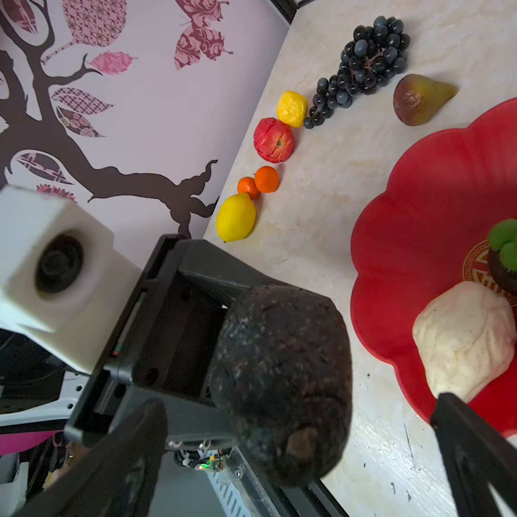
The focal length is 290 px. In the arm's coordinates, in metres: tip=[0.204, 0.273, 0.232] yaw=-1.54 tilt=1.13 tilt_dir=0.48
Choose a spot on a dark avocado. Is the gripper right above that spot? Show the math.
Dark avocado: pixel (283, 358)
Spot straight below the gripper: (302, 414)
Error right in the image ≈ 0.004 m
Error up in the image ≈ 0.014 m
Image right, in the arm's axes = (cos(yaw), sin(yaw)) = (cos(-1.54), sin(-1.54)) = (0.031, -1.000)
Image up, in the arm's axes = (-sin(yaw), cos(yaw)) = (1.000, 0.031)
Move = error right × image right + error up × image up = 0.004 × (0.031, -1.000) + 0.014 × (1.000, 0.031) = (0.014, -0.004) m
Target = tip + move = (0.204, 0.273) + (0.014, -0.004) = (0.218, 0.269) m
Length of the move = √(0.014² + (-0.004)²) = 0.015 m
Lined up (within 0.02 m)? 0.015 < 0.02, so yes
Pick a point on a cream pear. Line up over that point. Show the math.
Cream pear: pixel (464, 341)
Spot straight below the gripper: (302, 414)
Error right in the image ≈ 0.016 m
Error up in the image ≈ 0.044 m
Image right, in the arm's axes = (cos(yaw), sin(yaw)) = (cos(-1.54), sin(-1.54)) = (0.031, -1.000)
Image up, in the arm's axes = (-sin(yaw), cos(yaw)) = (1.000, 0.031)
Move = error right × image right + error up × image up = 0.016 × (0.031, -1.000) + 0.044 × (1.000, 0.031) = (0.044, -0.015) m
Target = tip + move = (0.204, 0.273) + (0.044, -0.015) = (0.248, 0.258) m
Length of the move = √(0.044² + (-0.015)²) = 0.046 m
Lined up to begin with (within 0.02 m)? 0.046 ≥ 0.02, so no
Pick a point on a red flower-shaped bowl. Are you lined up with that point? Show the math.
Red flower-shaped bowl: pixel (457, 188)
Spot straight below the gripper: (302, 414)
Error right in the image ≈ 0.032 m
Error up in the image ≈ 0.189 m
Image right, in the arm's axes = (cos(yaw), sin(yaw)) = (cos(-1.54), sin(-1.54)) = (0.031, -1.000)
Image up, in the arm's axes = (-sin(yaw), cos(yaw)) = (1.000, 0.031)
Move = error right × image right + error up × image up = 0.032 × (0.031, -1.000) + 0.189 × (1.000, 0.031) = (0.190, -0.026) m
Target = tip + move = (0.204, 0.273) + (0.190, -0.026) = (0.394, 0.247) m
Length of the move = √(0.190² + (-0.026)²) = 0.192 m
Lined up (within 0.02 m)? 0.192 ≥ 0.02, so no
